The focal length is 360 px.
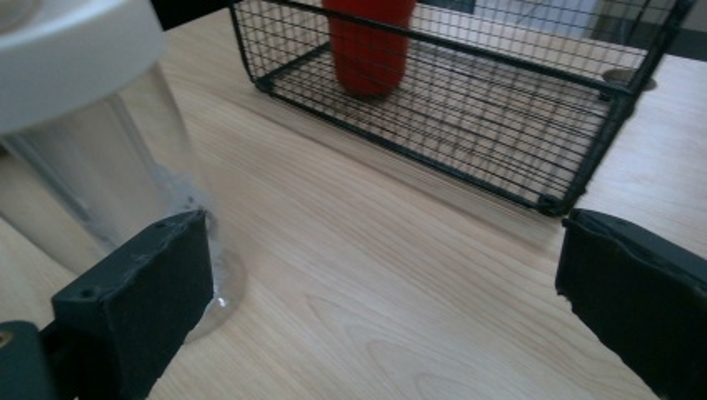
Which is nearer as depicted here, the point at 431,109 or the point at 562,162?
the point at 562,162

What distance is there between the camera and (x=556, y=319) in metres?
0.20

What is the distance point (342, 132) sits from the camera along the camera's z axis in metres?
0.33

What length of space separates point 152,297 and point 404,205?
21.5 centimetres

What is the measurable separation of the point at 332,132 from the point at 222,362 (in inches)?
8.25

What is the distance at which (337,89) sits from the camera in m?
0.38

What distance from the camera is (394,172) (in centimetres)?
29.1

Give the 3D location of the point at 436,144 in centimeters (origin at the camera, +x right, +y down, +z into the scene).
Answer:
(7.1, -4.8, 31.1)

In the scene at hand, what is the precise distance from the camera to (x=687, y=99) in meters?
0.34

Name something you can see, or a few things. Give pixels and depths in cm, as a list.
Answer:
- tumbler (90, 140): 11.5 cm

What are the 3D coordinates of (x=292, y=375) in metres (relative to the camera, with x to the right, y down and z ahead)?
(-0.031, 0.092, 0.188)

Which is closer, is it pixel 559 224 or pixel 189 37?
pixel 559 224

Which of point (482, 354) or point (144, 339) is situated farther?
point (482, 354)

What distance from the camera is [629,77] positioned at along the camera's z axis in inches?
14.83

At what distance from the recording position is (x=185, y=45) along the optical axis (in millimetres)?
486

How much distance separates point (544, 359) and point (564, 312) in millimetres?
33

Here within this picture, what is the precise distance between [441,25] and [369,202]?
0.34 meters

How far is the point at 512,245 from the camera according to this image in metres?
0.24
